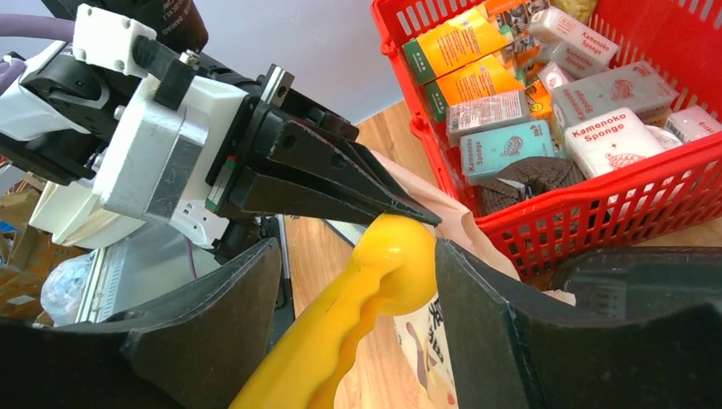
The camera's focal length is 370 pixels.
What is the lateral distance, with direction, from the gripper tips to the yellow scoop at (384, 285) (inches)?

0.8 in to the right

